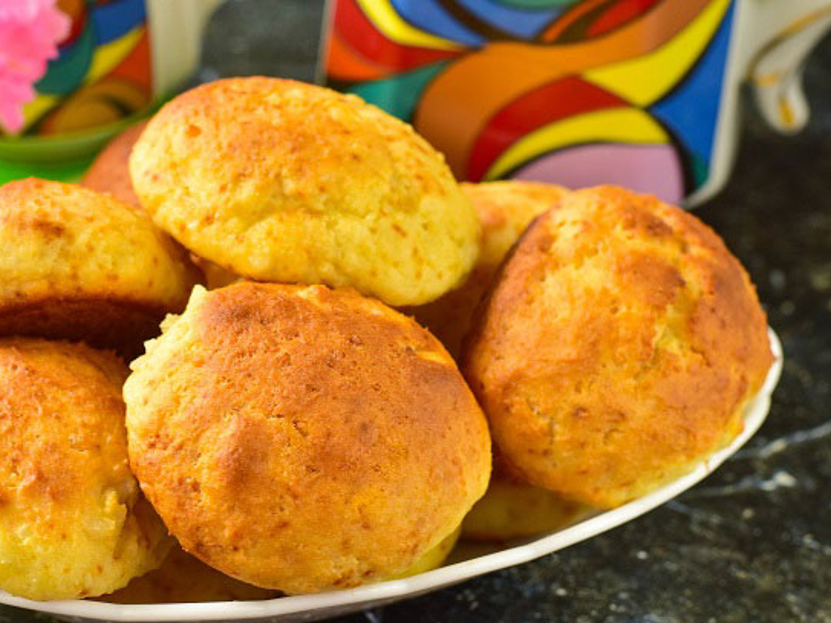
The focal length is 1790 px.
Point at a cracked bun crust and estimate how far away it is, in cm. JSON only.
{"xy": [305, 435], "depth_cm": 35.1}
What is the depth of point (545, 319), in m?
0.38
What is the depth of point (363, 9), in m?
0.49
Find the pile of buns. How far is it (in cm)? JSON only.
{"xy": [280, 362], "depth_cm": 35.6}
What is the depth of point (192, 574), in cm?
38.2
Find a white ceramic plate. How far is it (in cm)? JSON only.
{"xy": [338, 597], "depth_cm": 35.5}
